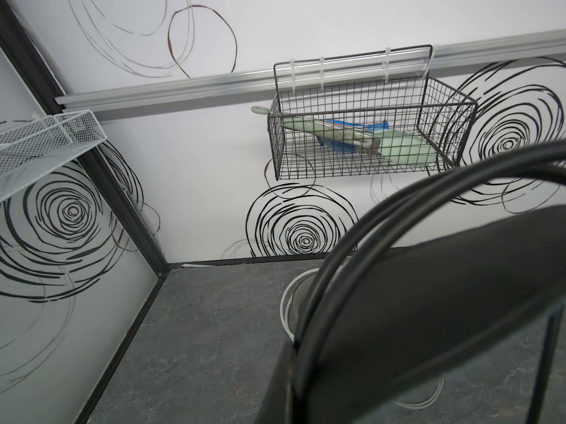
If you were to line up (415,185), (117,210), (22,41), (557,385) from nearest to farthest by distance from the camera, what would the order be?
(415,185), (557,385), (22,41), (117,210)

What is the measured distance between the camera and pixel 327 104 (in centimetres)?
43.8

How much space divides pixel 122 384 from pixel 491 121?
2.868 feet

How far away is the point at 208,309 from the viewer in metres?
0.567

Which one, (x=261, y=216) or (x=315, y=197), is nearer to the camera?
(x=315, y=197)

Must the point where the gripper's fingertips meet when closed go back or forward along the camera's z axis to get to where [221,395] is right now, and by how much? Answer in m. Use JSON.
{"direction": "forward", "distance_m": 0.331}

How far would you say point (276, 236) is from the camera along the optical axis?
66.9cm

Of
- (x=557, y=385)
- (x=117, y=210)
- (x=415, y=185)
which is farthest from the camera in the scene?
(x=117, y=210)

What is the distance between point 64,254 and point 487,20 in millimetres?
854

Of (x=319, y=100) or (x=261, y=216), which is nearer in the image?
(x=319, y=100)

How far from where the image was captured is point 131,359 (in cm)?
50.7

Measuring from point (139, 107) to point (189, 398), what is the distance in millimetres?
533

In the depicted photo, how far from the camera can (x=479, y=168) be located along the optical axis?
0.062 m

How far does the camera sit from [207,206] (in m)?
0.640

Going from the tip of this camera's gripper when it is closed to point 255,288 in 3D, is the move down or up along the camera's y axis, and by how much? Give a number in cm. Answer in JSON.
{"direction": "down", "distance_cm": 12.6}

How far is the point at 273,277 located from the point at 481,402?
0.444m

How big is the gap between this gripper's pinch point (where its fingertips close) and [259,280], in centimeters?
53.0

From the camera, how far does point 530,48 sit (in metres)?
0.359

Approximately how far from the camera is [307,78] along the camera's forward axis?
409 millimetres

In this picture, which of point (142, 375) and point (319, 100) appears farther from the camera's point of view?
point (142, 375)

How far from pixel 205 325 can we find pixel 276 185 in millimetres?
338

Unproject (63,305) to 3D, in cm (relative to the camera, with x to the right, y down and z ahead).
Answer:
(-41.6, 16.6, 48.6)

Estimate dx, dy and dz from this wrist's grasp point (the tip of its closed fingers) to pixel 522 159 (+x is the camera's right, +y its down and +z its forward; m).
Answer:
(0.060, -0.066, -0.032)

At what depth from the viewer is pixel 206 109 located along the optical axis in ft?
1.645

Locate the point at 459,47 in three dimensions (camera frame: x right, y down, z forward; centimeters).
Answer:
(29.0, -25.3, 36.7)

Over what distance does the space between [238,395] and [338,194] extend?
438mm

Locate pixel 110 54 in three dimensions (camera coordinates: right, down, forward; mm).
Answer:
(-310, -268, 463)
